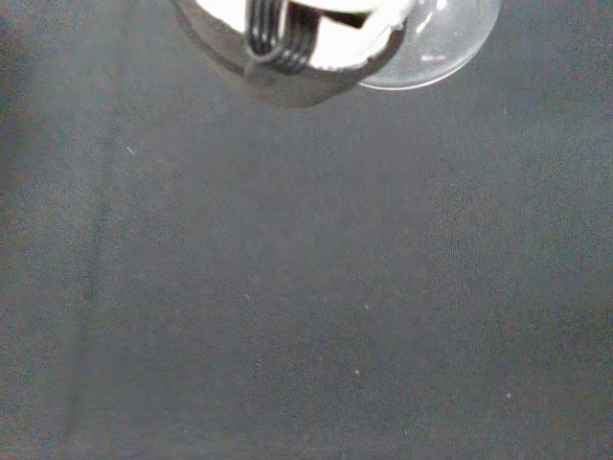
Q: Tell me how far into the scene the surface at (405, 154) sits, measured from the camera. A rough figure will do.
A: Approximately 258 mm
Q: Tell me the distance from the camera to the surface at (214, 180). A rough figure will do.
A: Approximately 262 mm
Q: In this picture, how far from the camera is the surface at (568, 207)? A rough figure will do.
A: Approximately 240 mm
Q: I'd like to know the distance between the surface at (568, 207) and the surface at (405, 154). A rough figure will do.
A: Approximately 70 mm
